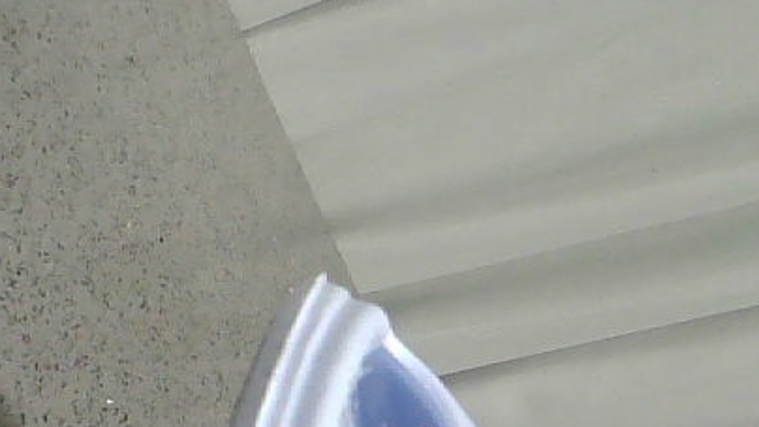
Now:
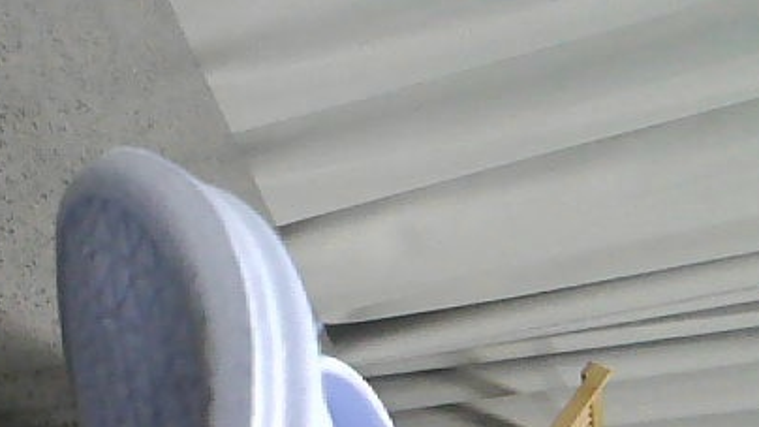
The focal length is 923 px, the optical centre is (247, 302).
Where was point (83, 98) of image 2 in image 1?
[231, 268]
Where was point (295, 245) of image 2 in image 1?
hidden
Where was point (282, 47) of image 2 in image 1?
[411, 218]
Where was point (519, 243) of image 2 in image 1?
[652, 412]
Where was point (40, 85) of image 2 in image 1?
[196, 257]
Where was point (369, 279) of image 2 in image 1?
out of view
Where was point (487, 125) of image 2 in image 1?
[616, 293]
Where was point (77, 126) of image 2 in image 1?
[225, 294]
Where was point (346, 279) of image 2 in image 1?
out of view
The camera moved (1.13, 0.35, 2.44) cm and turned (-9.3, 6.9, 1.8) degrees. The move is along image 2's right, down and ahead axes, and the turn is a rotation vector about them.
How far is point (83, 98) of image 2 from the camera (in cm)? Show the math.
In image 1: (231, 268)
Lens distortion: small
With the camera's turn undone = (231, 268) rotated by (9.3, -6.9, -1.8) degrees = (114, 117)
Shift in x = 114 - 83 = 31 px
Pixels from centre = 114 - 247 = -133 px
Depth = (focal length * move right - pixels from centre * move ahead) / shift = (923 * 1.13 - (-133) * 2.44) / 31 = (1042.99 - (-324.52)) / 31 = 1367.51 / 31 = 44.1 cm
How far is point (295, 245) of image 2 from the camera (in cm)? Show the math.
In image 1: hidden, so can't triangulate
Estimated depth ~ 87.6 cm
